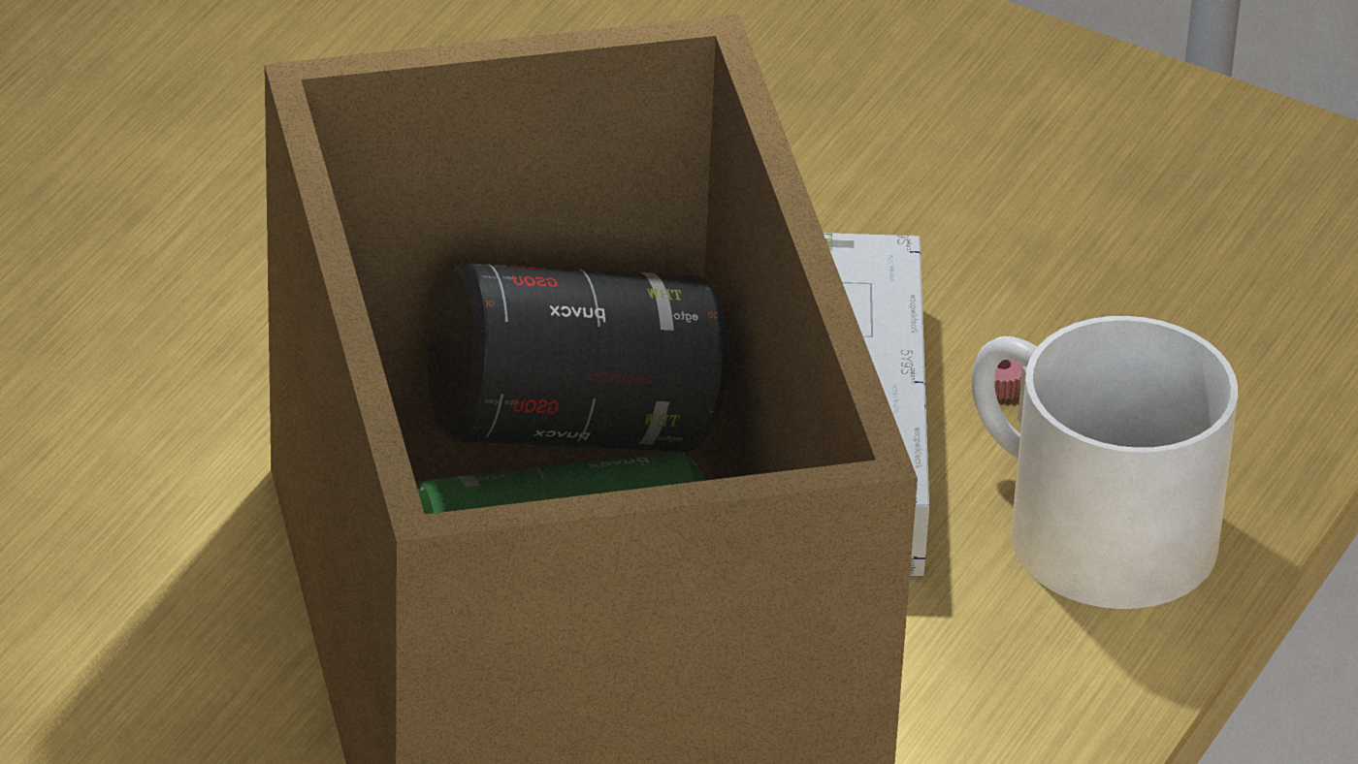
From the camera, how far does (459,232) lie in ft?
7.960

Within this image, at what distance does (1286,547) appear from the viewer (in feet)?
8.163

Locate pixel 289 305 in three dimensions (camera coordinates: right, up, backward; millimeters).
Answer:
(-160, 31, -2374)

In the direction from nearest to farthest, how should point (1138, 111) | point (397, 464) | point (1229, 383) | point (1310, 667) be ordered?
point (397, 464)
point (1229, 383)
point (1138, 111)
point (1310, 667)

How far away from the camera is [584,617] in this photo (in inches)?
86.07

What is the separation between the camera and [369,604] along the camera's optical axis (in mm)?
2237

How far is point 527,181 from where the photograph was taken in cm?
241.7

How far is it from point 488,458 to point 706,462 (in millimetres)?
95

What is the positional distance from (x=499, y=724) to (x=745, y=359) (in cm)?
25.8

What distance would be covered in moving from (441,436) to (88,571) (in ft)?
0.543

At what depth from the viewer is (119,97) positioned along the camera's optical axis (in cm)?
270.6

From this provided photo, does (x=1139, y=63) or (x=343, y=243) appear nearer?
(x=343, y=243)

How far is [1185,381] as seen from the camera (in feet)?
8.113

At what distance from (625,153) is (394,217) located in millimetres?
100

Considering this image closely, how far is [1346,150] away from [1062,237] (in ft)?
0.507

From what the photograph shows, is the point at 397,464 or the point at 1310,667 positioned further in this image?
the point at 1310,667

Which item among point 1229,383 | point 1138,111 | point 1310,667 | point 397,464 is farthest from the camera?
point 1310,667

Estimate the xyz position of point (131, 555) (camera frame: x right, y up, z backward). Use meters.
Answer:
(-0.234, -0.074, -2.459)

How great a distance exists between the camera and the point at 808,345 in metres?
2.280

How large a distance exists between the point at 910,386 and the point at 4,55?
50.3 cm

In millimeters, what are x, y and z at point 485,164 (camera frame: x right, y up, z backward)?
(-81, 91, -2406)

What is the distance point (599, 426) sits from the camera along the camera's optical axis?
7.792 feet
